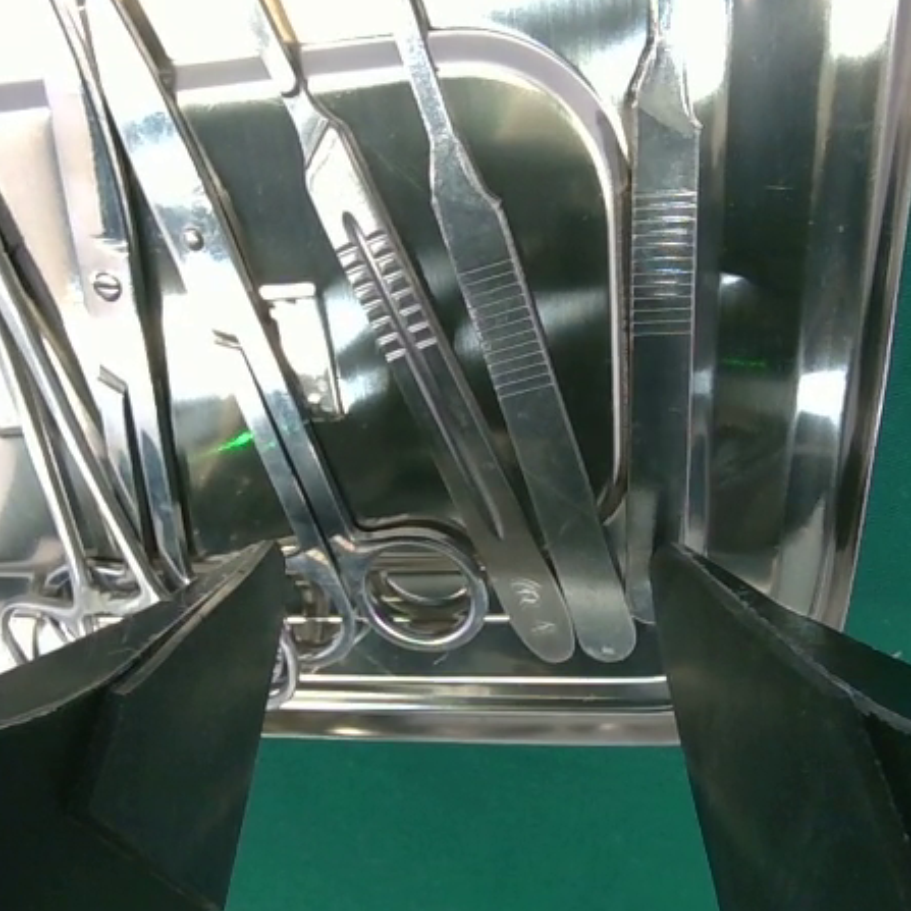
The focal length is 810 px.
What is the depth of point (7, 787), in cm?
6.2
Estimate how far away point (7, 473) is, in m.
0.160
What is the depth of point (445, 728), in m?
0.176
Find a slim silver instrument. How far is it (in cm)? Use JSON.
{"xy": [469, 215], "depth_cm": 12.6}
